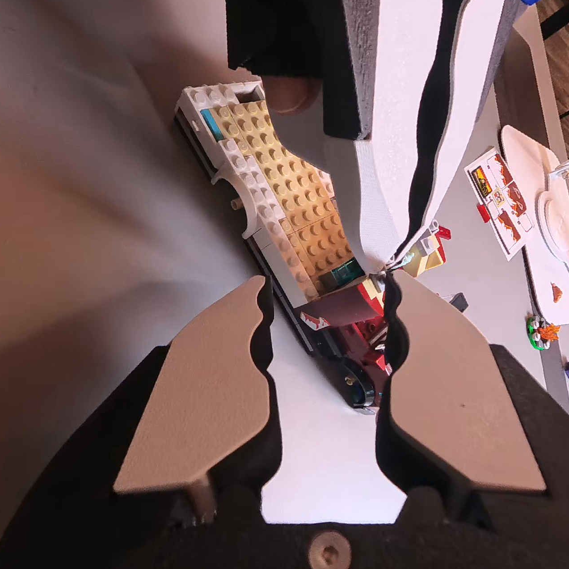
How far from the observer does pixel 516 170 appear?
0.367m

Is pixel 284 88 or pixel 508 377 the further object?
pixel 284 88

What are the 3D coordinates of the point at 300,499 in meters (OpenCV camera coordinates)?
(0.009, 0.101, 0.164)

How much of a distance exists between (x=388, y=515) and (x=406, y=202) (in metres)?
0.171

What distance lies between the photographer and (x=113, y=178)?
161 mm

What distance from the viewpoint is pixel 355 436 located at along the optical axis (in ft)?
0.615

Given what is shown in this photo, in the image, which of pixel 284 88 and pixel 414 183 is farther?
pixel 414 183

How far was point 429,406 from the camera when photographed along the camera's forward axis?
0.071 metres

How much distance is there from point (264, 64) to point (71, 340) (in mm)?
112

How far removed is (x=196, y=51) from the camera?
7.76 inches

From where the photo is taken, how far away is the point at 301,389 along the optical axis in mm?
179

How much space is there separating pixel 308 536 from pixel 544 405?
2.20 inches

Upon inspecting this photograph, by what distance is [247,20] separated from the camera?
0.098 meters

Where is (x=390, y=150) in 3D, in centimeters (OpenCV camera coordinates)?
(3.1, -3.7, 9.9)

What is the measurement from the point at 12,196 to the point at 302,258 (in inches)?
4.31

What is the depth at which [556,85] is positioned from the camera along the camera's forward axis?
9.671ft

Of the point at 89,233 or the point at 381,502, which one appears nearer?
the point at 89,233

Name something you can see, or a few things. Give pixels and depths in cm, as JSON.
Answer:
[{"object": "tan studded deck", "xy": [296, 207], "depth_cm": 18.0}, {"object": "sticker sheet", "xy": [500, 207], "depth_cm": 33.3}]
